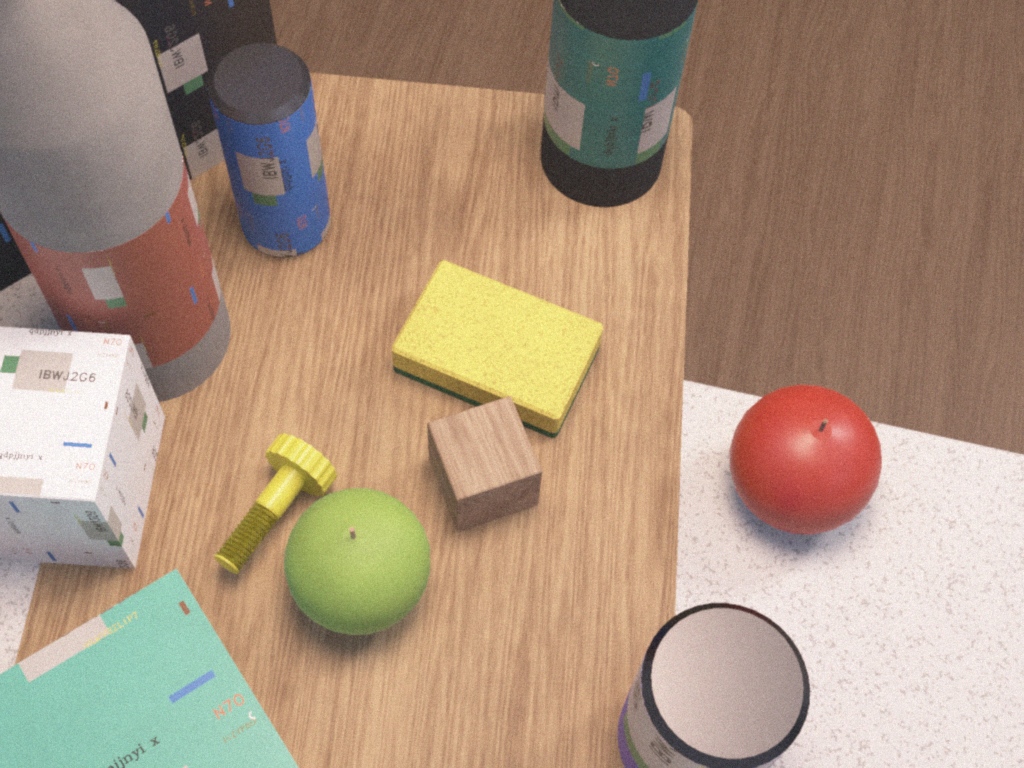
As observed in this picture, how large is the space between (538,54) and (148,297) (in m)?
1.18

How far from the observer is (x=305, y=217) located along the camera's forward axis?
78.9cm

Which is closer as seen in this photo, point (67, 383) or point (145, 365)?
point (67, 383)

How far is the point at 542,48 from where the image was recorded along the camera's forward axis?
1.79 m

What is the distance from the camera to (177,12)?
2.395 ft

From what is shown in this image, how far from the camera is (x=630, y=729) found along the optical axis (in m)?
0.65

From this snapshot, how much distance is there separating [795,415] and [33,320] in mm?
431

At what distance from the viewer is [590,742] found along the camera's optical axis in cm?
69.6

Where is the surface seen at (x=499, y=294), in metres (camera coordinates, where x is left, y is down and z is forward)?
(0.007, -0.050, 0.782)

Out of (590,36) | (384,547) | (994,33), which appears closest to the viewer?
(384,547)

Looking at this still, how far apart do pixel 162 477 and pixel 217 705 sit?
14.0 cm

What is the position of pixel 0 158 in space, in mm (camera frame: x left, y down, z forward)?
(213, -94, 577)

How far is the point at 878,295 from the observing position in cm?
163.2

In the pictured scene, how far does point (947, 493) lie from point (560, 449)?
0.705ft

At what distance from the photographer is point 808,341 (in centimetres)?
160.0

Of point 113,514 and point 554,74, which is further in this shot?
point 554,74

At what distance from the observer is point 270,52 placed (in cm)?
72.1
